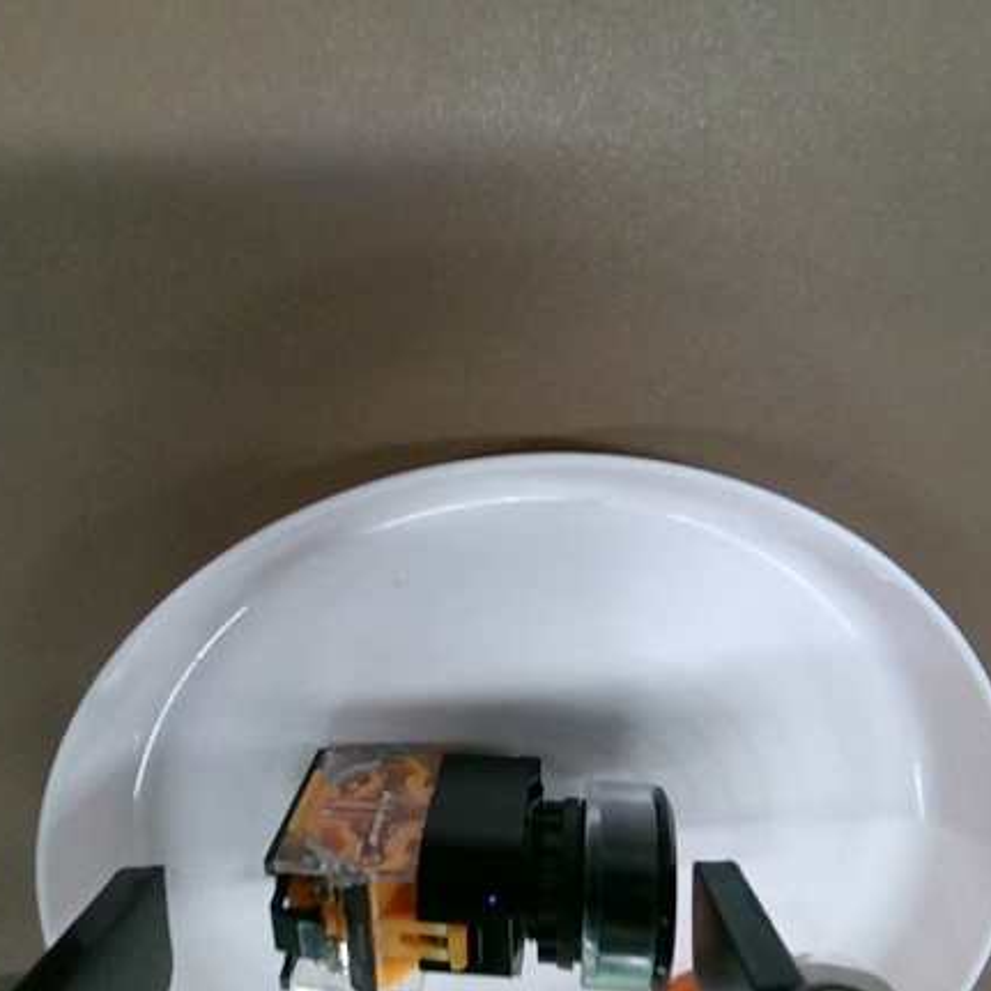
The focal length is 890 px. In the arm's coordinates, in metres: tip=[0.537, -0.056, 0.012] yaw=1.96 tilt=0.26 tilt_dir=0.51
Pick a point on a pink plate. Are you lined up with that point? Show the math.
Pink plate: at (506, 598)
Going straight down, the gripper lands at: (429, 879)
Offset right in the image ≈ 0.016 m
Offset up in the image ≈ 0.049 m
Image right, in the arm's axes = (cos(yaw), sin(yaw)) = (cos(1.96), sin(1.96)) = (-0.379, 0.925)
Image up, in the arm's axes = (-sin(yaw), cos(yaw)) = (-0.925, -0.379)
Move = offset right × image right + offset up × image up = 0.016 × (-0.379, 0.925) + 0.049 × (-0.925, -0.379) = (-0.051, -0.004) m
New position = tip + move = (0.537, -0.056) + (-0.051, -0.004) = (0.486, -0.060) m
Distance to move = √((-0.051)² + (-0.004)²) = 0.051 m
Lined up (within 0.02 m)? 0.051 ≥ 0.02, so no
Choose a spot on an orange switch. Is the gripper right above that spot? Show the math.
Orange switch: at (472, 897)
Going straight down, the gripper lands at: (429, 879)
Offset right in the image ≈ 0.008 m
Offset up in the image ≈ 0.011 m (as if seen from straight overhead; perspective puts the point's pixel below the landing spot)
Image right, in the arm's axes = (cos(yaw), sin(yaw)) = (cos(1.96), sin(1.96)) = (-0.379, 0.925)
Image up, in the arm's axes = (-sin(yaw), cos(yaw)) = (-0.925, -0.379)
Move = offset right × image right + offset up × image up = 0.008 × (-0.379, 0.925) + 0.011 × (-0.925, -0.379) = (-0.013, 0.003) m
New position = tip + move = (0.537, -0.056) + (-0.013, 0.003) = (0.524, -0.053) m
Distance to move = √((-0.013)² + 0.003²) = 0.013 m
Lined up (within 0.02 m)? 0.013 < 0.02, so yes
